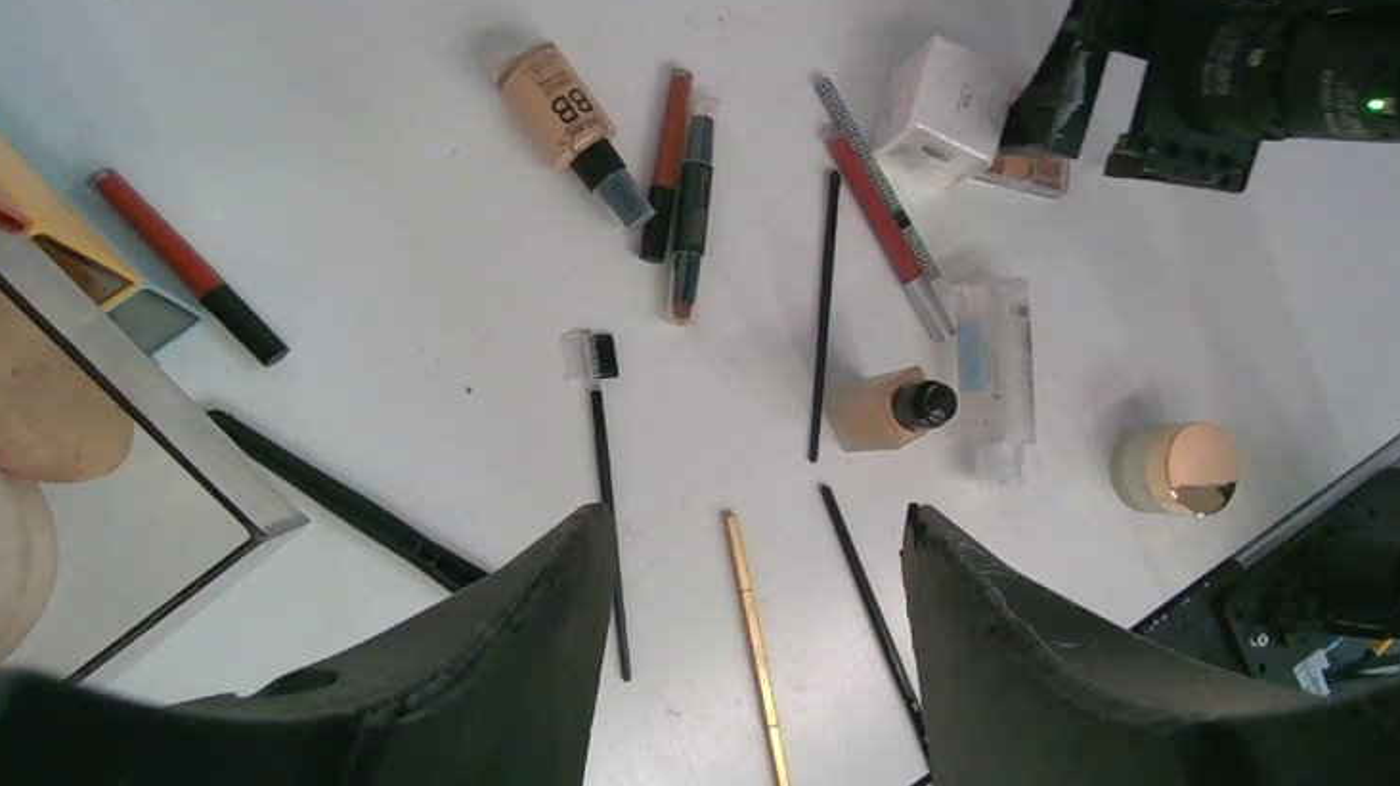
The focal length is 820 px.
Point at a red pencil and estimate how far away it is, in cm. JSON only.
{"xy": [184, 262], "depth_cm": 35.8}
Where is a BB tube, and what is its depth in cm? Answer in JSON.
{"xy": [567, 113], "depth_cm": 39.0}
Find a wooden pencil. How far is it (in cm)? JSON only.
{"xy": [752, 626], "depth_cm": 43.6}
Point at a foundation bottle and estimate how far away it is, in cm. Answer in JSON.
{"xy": [888, 410], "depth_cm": 39.8}
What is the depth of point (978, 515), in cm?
48.7
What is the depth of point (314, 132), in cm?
38.6
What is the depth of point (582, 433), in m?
0.418
